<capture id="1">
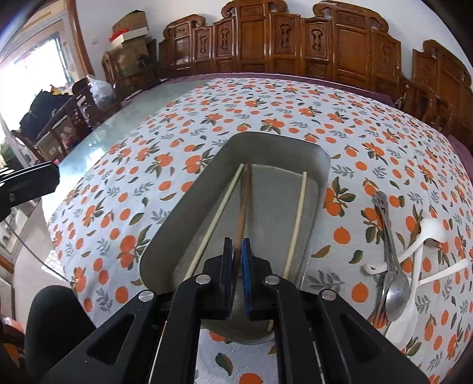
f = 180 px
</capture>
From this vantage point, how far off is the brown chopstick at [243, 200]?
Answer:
Roughly 213 mm
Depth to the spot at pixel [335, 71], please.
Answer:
Roughly 820 mm
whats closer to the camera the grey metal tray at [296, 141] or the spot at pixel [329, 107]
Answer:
The grey metal tray at [296, 141]
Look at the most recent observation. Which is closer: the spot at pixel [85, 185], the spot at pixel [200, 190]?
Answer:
The spot at pixel [200, 190]
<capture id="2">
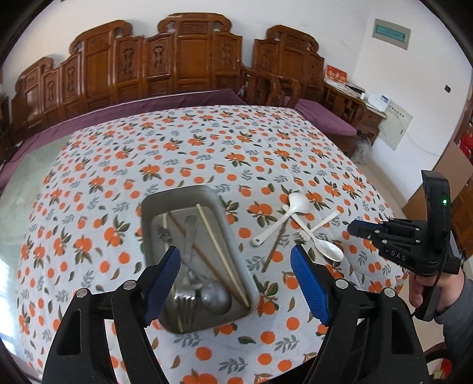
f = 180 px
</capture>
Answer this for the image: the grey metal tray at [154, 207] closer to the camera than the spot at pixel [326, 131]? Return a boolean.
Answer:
True
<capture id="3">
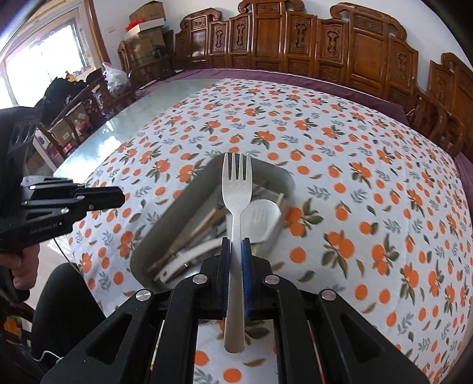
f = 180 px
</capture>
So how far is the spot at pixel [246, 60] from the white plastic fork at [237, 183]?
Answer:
Roughly 1435 mm
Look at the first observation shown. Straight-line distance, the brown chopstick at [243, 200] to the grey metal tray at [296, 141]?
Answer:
Roughly 95 mm
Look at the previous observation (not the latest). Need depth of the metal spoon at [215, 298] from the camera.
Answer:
Roughly 217 mm
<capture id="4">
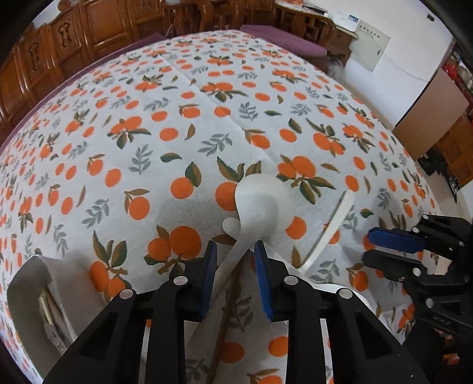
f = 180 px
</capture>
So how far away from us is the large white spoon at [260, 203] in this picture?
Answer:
Roughly 141 mm
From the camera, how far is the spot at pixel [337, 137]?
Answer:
Roughly 206 mm
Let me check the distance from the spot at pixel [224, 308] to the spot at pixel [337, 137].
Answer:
Roughly 236 mm
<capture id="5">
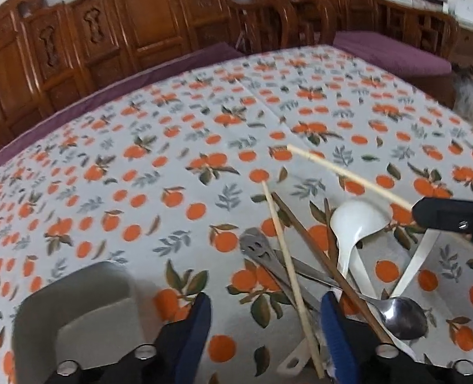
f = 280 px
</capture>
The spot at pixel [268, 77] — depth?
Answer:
Roughly 490 mm
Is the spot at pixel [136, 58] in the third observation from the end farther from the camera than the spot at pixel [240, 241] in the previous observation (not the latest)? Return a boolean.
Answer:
True
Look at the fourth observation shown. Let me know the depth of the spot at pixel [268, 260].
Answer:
Roughly 96 mm
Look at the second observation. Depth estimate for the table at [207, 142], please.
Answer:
Roughly 470 mm
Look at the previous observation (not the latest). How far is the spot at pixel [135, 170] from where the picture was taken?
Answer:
Roughly 159 mm
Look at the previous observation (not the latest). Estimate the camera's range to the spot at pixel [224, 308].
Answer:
Roughly 120 mm
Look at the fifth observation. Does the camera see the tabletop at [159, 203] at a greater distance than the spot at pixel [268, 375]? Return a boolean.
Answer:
True
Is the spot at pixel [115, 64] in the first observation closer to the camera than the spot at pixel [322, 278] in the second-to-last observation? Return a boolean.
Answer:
False
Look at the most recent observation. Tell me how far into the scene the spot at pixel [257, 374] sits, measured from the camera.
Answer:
Roughly 155 mm
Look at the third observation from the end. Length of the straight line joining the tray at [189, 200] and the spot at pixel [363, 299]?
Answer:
Roughly 265 mm
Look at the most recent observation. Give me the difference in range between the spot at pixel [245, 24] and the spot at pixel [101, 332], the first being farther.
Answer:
Roughly 748 mm
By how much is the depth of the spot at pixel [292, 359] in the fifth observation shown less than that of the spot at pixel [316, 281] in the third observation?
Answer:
28 mm
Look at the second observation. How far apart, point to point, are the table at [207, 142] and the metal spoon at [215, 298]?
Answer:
Roughly 388 mm
